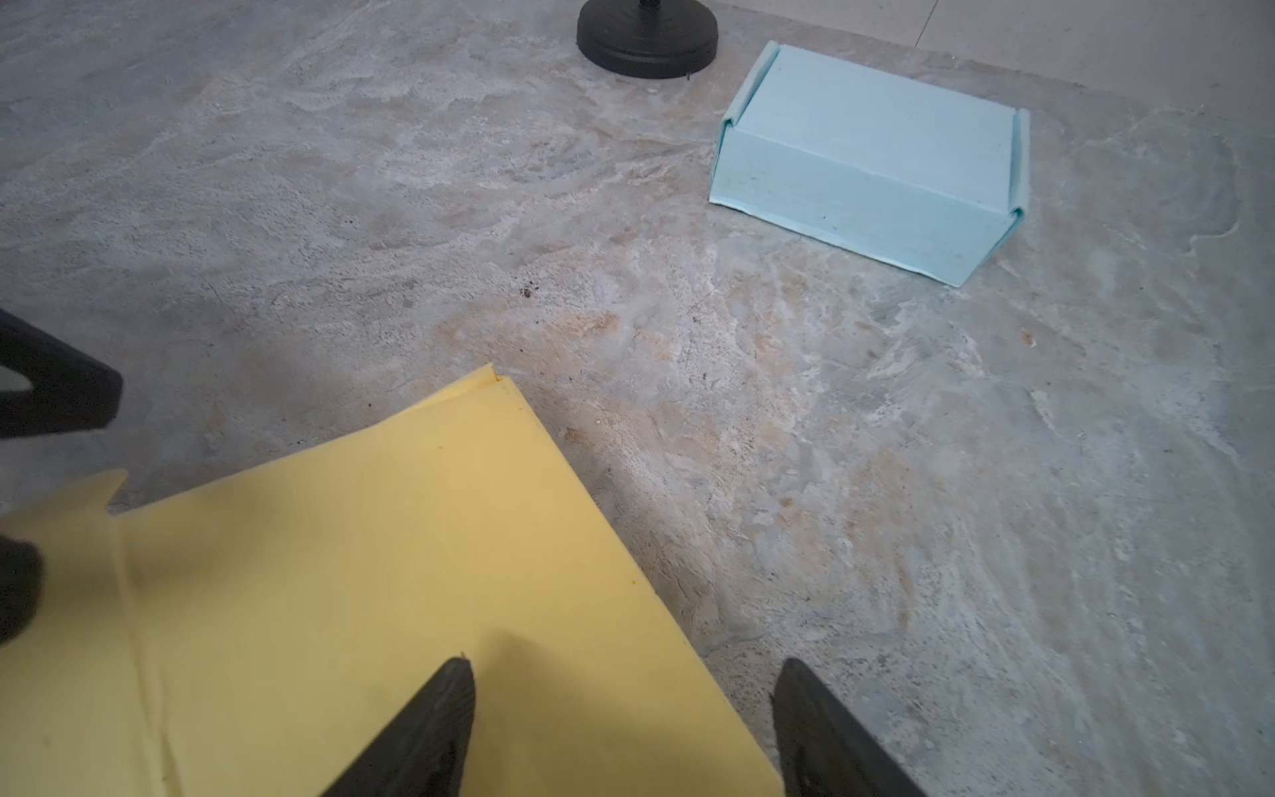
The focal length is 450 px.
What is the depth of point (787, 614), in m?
0.166
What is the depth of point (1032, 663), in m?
0.162
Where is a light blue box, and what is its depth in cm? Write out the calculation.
Position in the image: (878, 161)
Opposite edges: (721, 124), (1027, 208)
Apparent size = √((1027 − 721)² + (208 − 124)²) = 317 px
Real size ≈ 15.5 cm
Depth = focal length × real size ÷ apparent size = 450 × 15.5 ÷ 317 = 22.0 cm
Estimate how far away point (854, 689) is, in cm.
15.5
